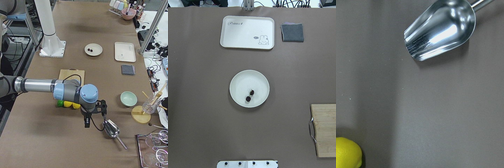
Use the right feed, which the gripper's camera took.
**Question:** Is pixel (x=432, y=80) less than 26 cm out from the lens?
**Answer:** no

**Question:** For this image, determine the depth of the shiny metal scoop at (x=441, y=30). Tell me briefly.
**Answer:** Depth: 32.2 cm.

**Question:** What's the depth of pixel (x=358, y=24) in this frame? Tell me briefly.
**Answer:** Looks like 35.6 cm.

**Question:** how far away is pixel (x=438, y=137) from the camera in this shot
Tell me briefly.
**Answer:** Pixel (x=438, y=137) sits about 35.9 cm away.

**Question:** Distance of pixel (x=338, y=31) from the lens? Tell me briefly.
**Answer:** 35.8 cm.

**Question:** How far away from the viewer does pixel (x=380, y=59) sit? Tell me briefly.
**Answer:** The depth is 35.7 cm.

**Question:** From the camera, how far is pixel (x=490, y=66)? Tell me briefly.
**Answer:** The camera is 34.8 cm from pixel (x=490, y=66).

